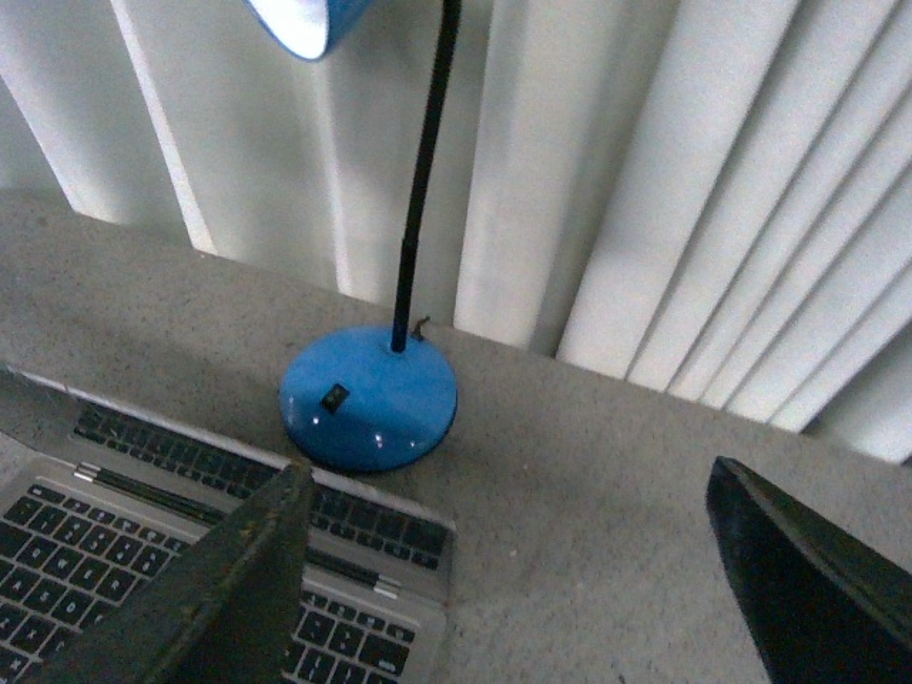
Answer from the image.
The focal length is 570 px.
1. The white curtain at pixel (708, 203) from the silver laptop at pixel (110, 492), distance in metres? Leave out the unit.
0.430
